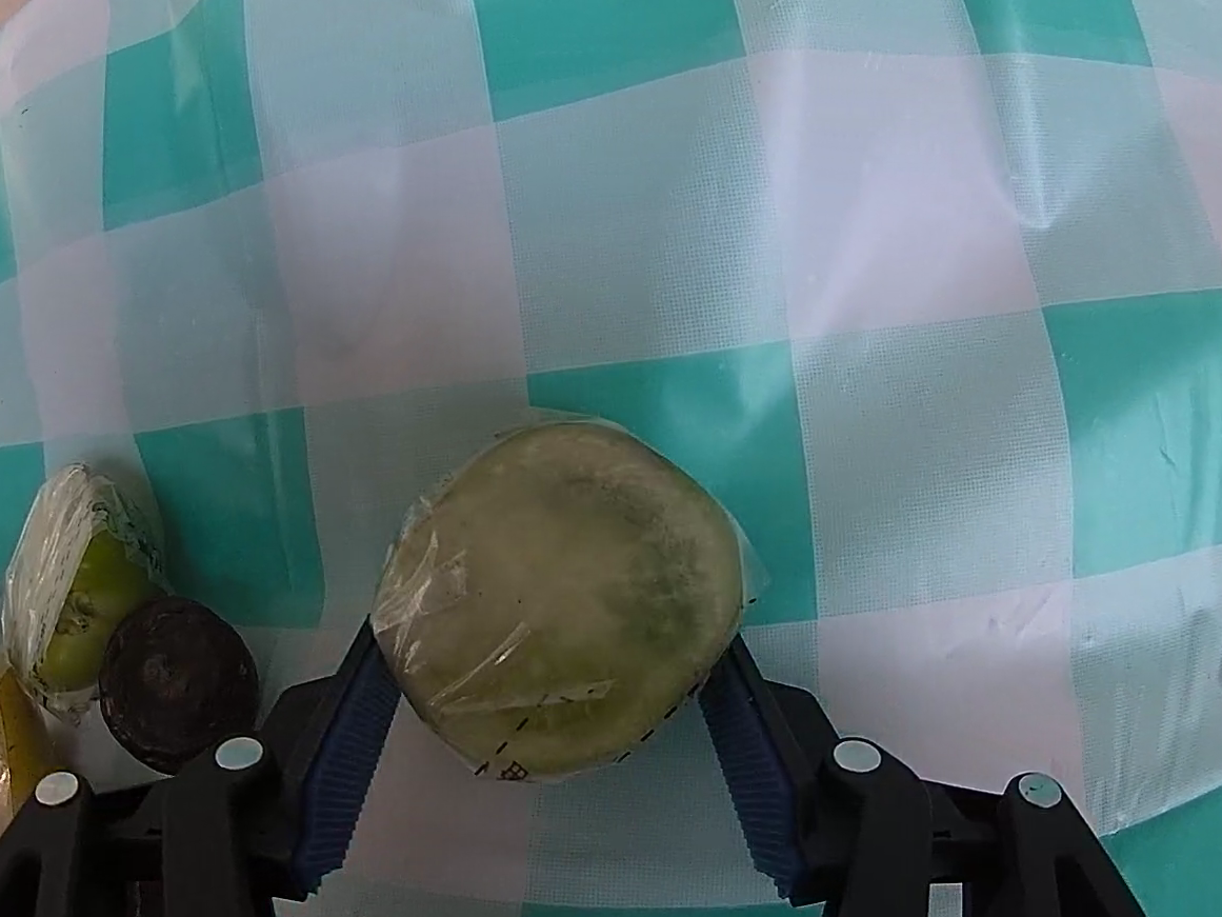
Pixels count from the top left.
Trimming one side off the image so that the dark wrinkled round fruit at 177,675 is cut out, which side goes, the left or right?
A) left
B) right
A
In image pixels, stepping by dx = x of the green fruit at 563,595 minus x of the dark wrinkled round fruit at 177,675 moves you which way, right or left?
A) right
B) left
A
